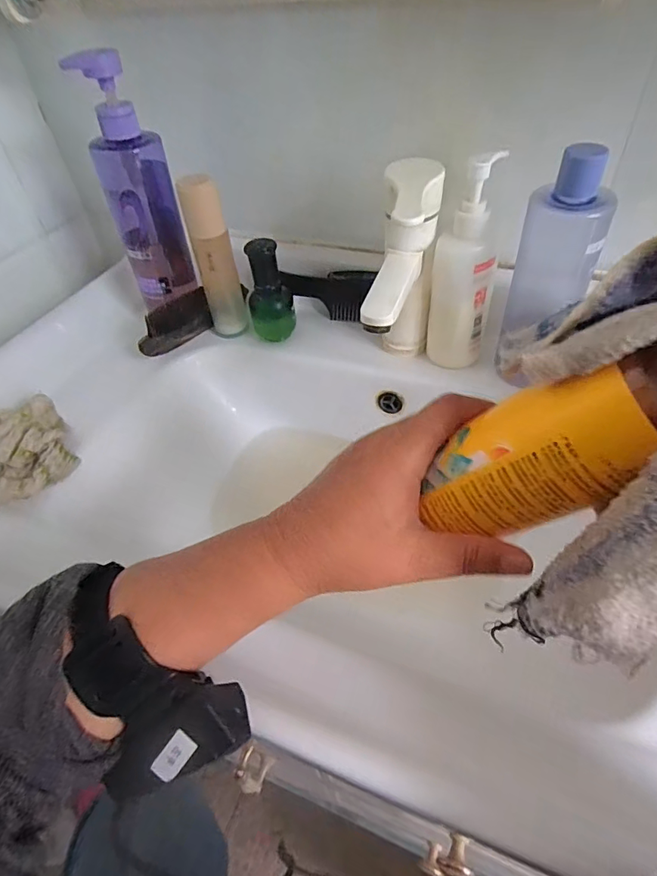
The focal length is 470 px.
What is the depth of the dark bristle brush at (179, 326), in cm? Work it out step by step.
Opposite edges: (138, 343), (208, 307)
Physical size across the view ≈ 9.1 cm
Size in pixels = √((208 − 138)² + (343 − 307)²) = 79 px
Depth = focal length × physical size ÷ size in pixels = 470 × 9.1 ÷ 79 = 54.1 cm
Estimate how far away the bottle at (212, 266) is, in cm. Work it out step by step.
Opposite edges: (192, 175), (234, 337)
Physical size across the view ≈ 18.0 cm
Size in pixels = √((234 − 192)² + (337 − 175)²) = 167 px
Depth = focal length × physical size ÷ size in pixels = 470 × 18.0 ÷ 167 = 50.7 cm
